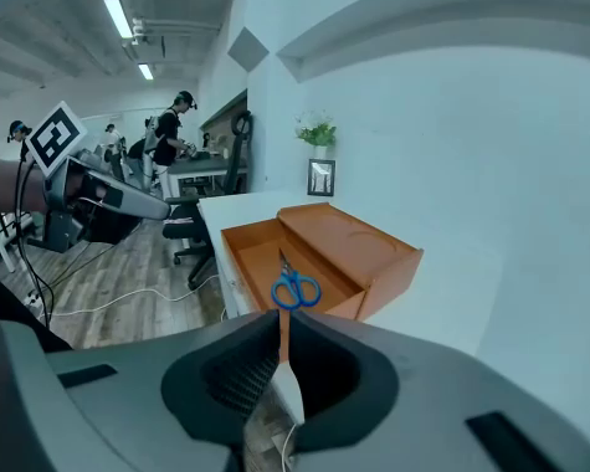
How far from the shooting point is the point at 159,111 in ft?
14.450

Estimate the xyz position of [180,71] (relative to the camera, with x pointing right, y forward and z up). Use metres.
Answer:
(-3.585, 4.019, 5.164)

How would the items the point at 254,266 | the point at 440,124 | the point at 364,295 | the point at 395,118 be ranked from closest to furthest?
1. the point at 364,295
2. the point at 254,266
3. the point at 440,124
4. the point at 395,118

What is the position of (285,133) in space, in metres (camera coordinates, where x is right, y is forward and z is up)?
(-0.064, 1.202, 0.719)

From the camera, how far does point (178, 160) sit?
227.7 cm

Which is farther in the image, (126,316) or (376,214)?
(126,316)

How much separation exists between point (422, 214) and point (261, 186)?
1.099m

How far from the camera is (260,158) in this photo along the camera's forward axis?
1.325 metres

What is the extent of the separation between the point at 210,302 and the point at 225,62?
3.336m

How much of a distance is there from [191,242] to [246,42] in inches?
81.54

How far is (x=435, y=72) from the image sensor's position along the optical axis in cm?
45.2

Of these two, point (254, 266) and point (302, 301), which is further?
point (254, 266)

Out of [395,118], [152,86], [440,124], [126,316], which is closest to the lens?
[440,124]

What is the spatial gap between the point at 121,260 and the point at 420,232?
107.31 inches

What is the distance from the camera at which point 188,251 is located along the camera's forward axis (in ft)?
6.095

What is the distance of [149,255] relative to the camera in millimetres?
1863

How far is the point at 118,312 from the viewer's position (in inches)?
45.62

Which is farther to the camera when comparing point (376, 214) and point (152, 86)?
point (152, 86)

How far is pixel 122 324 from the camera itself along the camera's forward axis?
1.081 metres

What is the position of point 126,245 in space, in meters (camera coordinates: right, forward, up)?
(-2.209, 1.948, -0.174)

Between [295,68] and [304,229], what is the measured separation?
1.276 m

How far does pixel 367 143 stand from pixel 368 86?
0.281 meters

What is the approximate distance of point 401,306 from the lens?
0.339 metres
